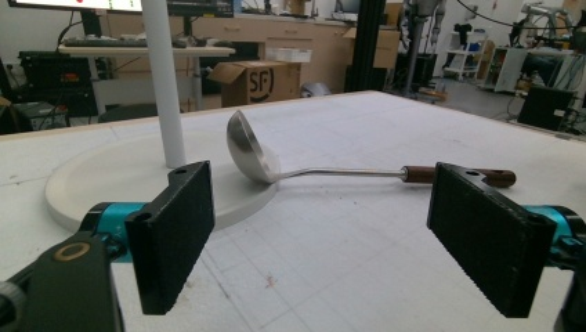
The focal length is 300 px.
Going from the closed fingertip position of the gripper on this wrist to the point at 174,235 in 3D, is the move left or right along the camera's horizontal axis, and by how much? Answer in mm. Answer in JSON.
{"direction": "left", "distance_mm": 39}

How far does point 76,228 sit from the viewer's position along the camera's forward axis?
0.214 meters

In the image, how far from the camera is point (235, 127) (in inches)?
9.81

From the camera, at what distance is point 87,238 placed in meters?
0.063

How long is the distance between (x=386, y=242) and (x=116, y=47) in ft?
5.380

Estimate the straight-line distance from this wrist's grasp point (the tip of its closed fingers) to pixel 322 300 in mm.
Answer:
98

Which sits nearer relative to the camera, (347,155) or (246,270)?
(246,270)

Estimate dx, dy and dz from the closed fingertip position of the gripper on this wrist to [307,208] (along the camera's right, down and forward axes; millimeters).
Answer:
(3, 30, 152)

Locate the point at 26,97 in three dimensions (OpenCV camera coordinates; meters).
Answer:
(-1.795, -0.461, 2.007)

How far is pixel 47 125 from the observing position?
1418mm

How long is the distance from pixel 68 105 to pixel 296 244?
8.107 ft

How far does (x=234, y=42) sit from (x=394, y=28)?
179.9 centimetres

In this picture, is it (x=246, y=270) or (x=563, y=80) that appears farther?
(x=563, y=80)

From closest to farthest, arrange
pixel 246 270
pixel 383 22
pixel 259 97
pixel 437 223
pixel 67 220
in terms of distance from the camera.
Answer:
pixel 437 223
pixel 246 270
pixel 67 220
pixel 259 97
pixel 383 22

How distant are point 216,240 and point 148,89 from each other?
1.961 m

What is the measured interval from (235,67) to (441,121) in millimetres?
1531

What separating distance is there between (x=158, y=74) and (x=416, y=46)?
12.092 feet

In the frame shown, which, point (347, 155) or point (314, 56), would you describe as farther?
point (314, 56)

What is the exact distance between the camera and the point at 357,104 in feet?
2.052

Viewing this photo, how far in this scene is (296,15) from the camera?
10.153 ft

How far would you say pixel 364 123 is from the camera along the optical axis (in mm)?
508

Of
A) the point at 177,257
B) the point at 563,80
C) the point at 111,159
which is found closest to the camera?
the point at 177,257

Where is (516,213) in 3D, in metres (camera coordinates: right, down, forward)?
(0.051, 0.011, 0.068)

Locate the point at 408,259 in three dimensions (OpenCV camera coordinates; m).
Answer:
(0.082, 0.067, 0.214)

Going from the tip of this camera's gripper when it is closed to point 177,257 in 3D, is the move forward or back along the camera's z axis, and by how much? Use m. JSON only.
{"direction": "back", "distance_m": 0.040}

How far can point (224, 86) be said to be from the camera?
202.0 centimetres

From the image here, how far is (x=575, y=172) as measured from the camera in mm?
374
